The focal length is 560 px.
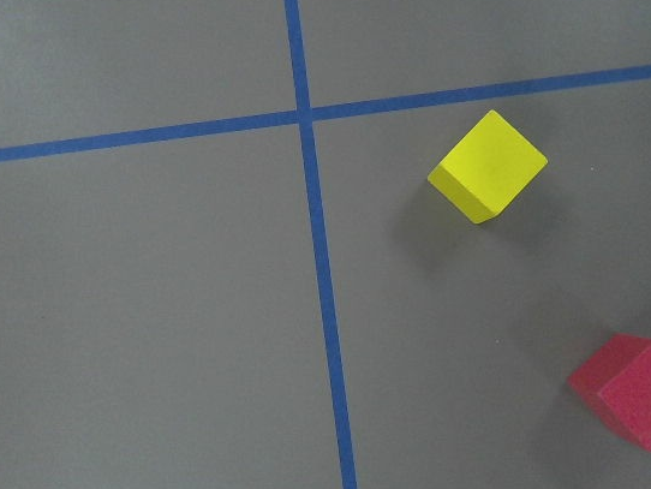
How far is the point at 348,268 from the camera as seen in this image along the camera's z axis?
1.323 ft

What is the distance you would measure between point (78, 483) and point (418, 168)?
33.5 centimetres

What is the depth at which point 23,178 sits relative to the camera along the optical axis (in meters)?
0.410

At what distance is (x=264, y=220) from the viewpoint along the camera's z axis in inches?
15.98

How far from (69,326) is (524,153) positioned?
1.110 feet

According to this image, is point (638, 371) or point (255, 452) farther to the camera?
point (255, 452)

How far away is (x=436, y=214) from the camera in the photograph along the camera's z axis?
0.404 metres

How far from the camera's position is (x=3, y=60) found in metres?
0.414

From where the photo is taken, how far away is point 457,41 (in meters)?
0.411

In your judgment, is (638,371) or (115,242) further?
(115,242)

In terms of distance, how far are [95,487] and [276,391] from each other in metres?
0.148

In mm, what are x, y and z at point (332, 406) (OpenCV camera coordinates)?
(5, 116, 401)

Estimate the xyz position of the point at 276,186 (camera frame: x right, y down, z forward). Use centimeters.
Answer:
(-3.6, -4.2, 40.7)

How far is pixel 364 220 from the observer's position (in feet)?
1.327

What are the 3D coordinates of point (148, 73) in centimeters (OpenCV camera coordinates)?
(-13.2, -12.7, 41.3)

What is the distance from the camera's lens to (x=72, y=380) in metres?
0.402

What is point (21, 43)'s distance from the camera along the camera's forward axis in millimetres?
415

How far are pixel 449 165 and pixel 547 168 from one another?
0.312 ft

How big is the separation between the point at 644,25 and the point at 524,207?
0.524ft

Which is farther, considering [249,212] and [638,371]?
[249,212]

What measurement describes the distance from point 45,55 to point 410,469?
406mm
